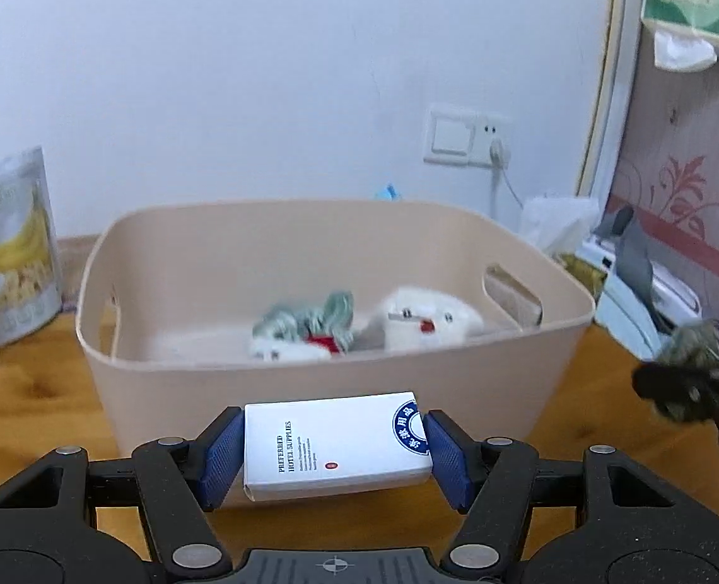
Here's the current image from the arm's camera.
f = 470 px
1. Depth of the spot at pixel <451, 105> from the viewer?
I'd estimate 686mm.
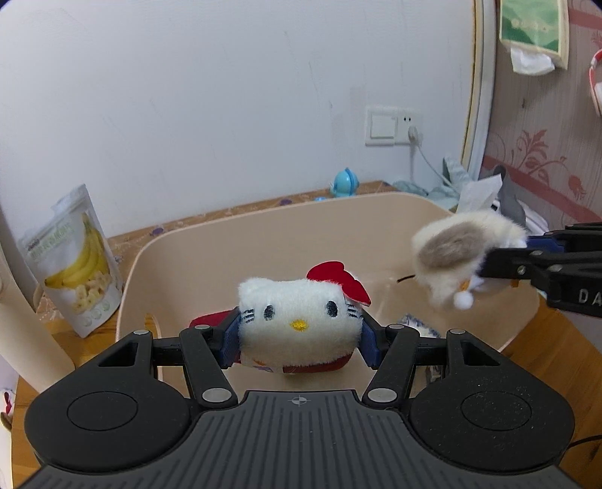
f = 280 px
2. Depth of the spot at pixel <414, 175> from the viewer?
I'd estimate 696mm.
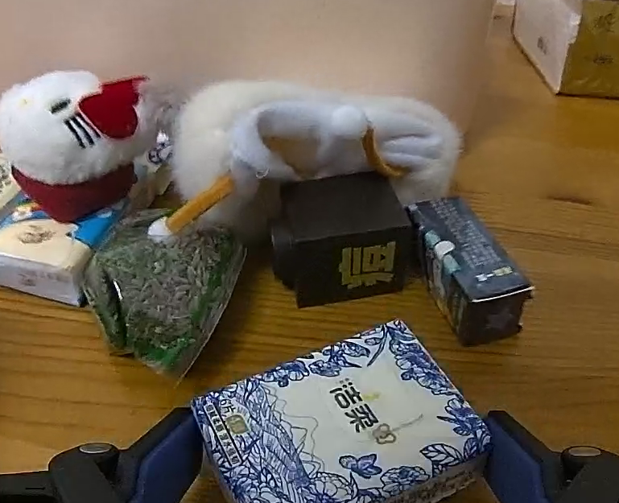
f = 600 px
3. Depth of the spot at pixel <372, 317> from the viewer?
I'd estimate 206mm.
